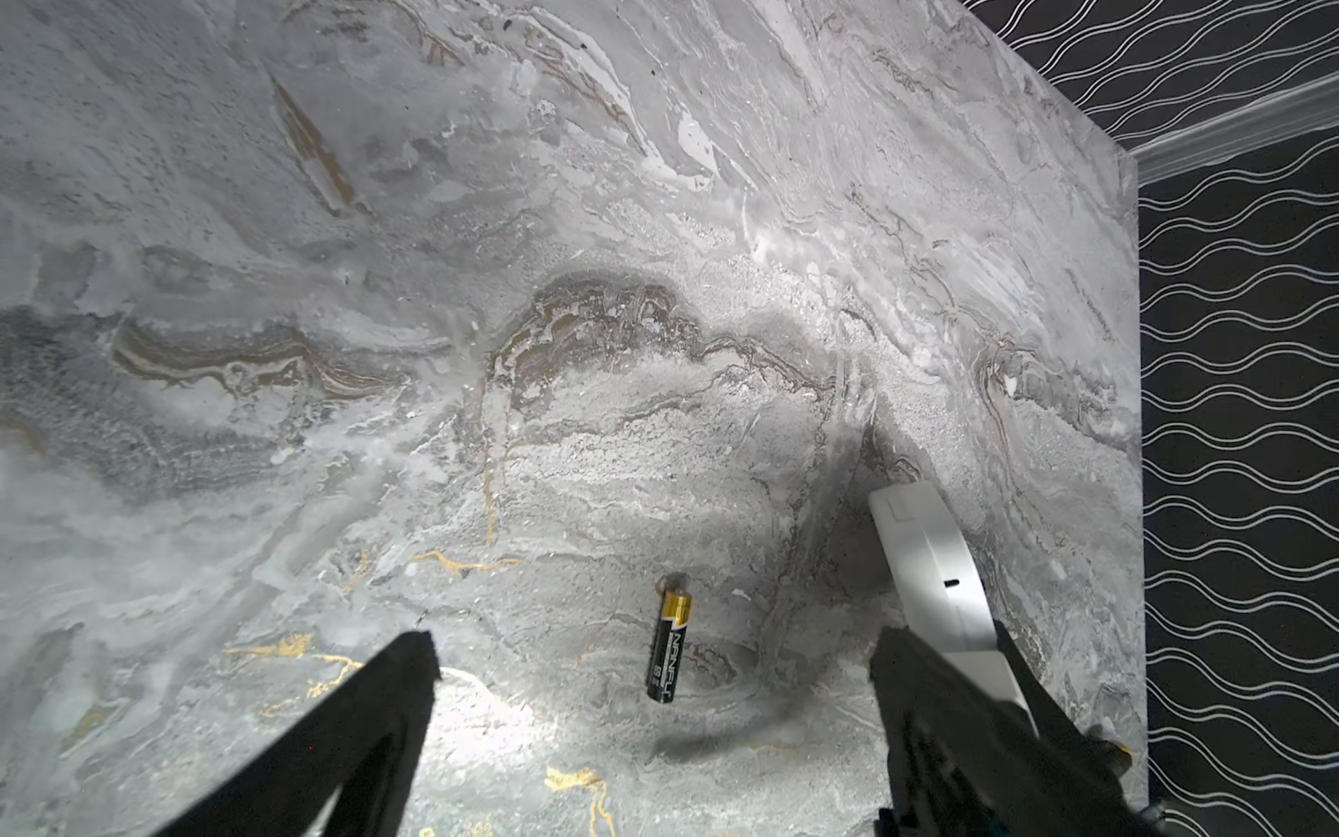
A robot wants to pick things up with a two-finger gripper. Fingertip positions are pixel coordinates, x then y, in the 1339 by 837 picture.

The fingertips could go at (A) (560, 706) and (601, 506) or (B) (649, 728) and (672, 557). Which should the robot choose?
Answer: B

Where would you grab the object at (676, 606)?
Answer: [[634, 638], [690, 643]]

